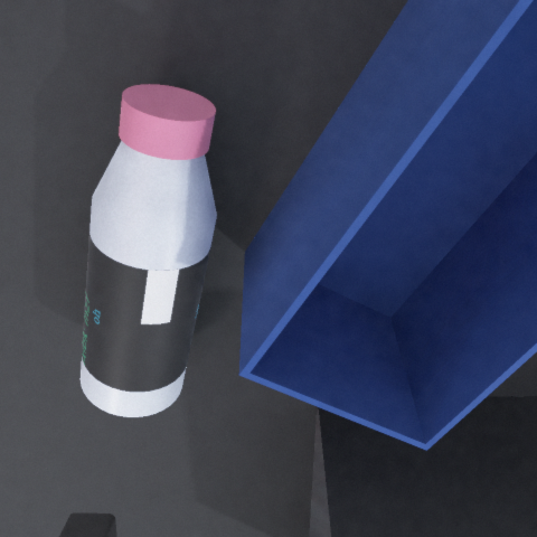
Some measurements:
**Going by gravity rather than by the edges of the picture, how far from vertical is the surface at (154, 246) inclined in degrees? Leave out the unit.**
81

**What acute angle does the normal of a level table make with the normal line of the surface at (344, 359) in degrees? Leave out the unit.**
90

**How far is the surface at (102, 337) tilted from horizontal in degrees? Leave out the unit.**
32

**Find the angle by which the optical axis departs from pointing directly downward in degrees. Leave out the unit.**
35

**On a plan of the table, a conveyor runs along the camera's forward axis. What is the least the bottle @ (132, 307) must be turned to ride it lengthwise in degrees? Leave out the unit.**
13

